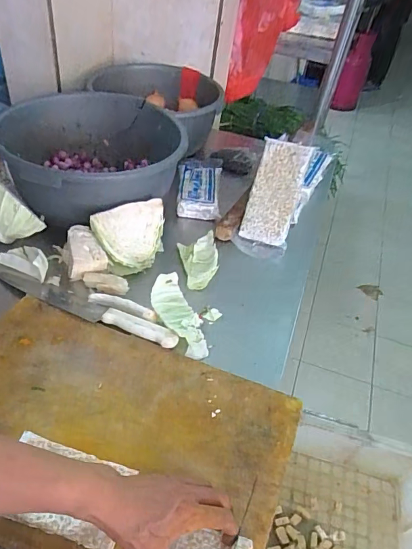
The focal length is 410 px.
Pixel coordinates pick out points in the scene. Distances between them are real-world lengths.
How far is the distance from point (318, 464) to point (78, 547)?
2.222ft

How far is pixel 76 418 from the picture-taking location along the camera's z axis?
0.514m

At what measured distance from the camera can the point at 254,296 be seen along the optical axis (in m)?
0.764

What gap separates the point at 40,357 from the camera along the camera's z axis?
0.580m

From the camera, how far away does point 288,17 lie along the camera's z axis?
1312mm

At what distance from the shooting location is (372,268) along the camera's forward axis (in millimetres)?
2192

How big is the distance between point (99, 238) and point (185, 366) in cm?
28.8

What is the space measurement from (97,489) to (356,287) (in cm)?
197.4

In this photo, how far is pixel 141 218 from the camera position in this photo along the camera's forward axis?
779 millimetres

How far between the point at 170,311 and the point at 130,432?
0.794ft

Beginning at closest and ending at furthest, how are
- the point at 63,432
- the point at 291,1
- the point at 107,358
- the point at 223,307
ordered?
the point at 63,432, the point at 107,358, the point at 223,307, the point at 291,1

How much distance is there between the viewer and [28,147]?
102.9 cm

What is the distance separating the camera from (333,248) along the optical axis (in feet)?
7.358

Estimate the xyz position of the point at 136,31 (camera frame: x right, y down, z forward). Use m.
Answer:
(-0.184, -0.622, 1.175)

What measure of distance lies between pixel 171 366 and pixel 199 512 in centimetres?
25.0

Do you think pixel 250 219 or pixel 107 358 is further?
pixel 250 219

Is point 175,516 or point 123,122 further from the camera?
point 123,122

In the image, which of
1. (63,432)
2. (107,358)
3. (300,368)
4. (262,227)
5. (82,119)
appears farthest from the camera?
(300,368)

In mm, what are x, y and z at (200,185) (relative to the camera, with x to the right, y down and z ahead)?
(-15, -196, 985)

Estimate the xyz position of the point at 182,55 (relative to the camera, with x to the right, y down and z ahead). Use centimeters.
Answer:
(-6.7, -57.8, 121.1)

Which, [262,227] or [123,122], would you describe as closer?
[262,227]

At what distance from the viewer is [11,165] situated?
720mm

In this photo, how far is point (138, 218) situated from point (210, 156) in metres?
0.413
